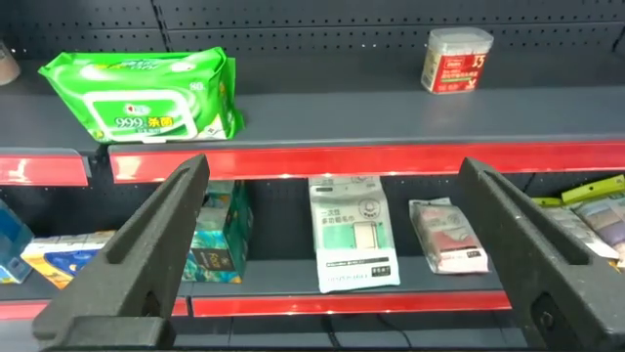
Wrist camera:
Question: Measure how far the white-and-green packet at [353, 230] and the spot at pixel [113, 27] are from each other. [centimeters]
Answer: approximately 62.8 centimeters

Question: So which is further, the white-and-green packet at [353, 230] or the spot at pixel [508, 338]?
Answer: the spot at pixel [508, 338]

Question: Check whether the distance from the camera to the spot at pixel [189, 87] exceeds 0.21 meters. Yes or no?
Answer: yes

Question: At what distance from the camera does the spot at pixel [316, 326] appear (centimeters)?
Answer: approximately 99.3 centimeters

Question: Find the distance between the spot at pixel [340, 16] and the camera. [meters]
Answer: approximately 0.594 meters

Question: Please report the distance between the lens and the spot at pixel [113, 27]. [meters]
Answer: approximately 0.603 meters

